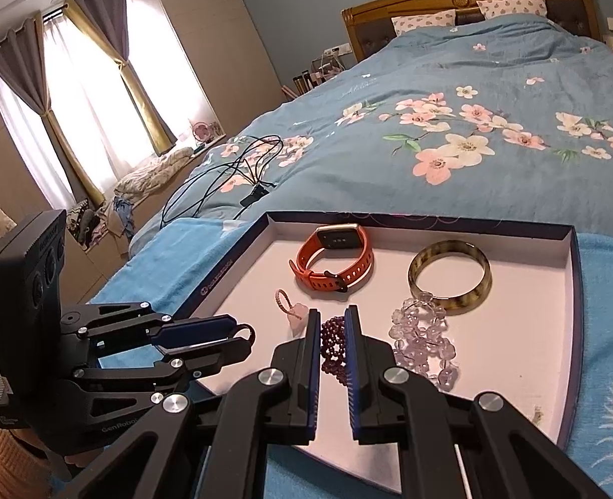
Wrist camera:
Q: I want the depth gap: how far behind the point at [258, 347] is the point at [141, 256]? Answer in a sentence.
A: Depth difference is 245 mm.
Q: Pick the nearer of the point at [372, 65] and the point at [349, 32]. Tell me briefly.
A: Looks like the point at [372, 65].
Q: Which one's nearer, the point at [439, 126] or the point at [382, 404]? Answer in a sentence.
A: That's the point at [382, 404].
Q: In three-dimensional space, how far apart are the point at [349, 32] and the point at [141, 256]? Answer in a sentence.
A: They're about 2261 mm apart.
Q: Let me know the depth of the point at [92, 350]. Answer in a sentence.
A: The depth is 156 mm.
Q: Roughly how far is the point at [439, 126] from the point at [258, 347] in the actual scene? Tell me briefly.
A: Looks like 504 mm.
